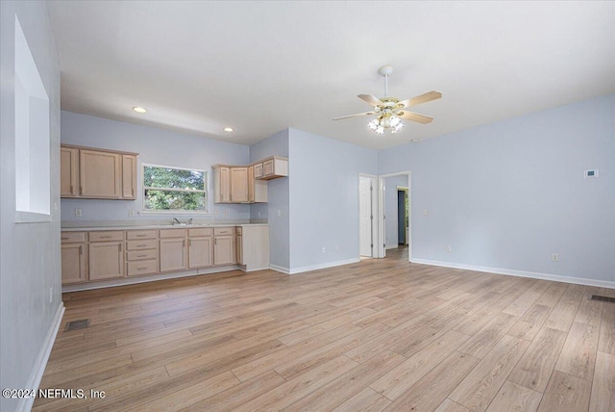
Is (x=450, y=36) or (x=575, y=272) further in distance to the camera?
(x=575, y=272)

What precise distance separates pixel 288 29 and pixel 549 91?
3.72 m

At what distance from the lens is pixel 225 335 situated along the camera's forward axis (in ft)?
7.88

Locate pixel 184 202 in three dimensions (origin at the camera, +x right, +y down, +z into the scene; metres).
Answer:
(-2.54, -0.07, 5.42)

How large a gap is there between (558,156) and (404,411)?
4807 millimetres

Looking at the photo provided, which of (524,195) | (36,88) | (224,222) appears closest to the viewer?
(36,88)

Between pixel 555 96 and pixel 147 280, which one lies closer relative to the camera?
pixel 555 96

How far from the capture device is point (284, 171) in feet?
16.4

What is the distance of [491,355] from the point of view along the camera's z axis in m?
2.03

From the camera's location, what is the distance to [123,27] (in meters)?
2.37

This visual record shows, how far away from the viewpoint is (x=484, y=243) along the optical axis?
4.95 m

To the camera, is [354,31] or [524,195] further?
[524,195]

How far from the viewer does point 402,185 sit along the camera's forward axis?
8.78 meters

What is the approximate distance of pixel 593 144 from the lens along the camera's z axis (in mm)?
3891

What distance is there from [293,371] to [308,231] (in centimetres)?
352

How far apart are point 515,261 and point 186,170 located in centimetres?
642

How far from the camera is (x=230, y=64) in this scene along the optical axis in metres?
2.95

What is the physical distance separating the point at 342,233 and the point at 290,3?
4.51 m

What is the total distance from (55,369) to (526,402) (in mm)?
3087

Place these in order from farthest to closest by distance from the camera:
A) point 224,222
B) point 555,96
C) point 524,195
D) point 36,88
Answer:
point 224,222 > point 524,195 > point 555,96 > point 36,88

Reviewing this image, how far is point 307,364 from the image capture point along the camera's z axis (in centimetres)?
192

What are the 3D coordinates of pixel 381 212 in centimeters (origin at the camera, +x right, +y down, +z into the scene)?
(193, 16, 683)

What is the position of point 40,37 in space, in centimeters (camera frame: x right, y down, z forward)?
(-204, -129, 201)
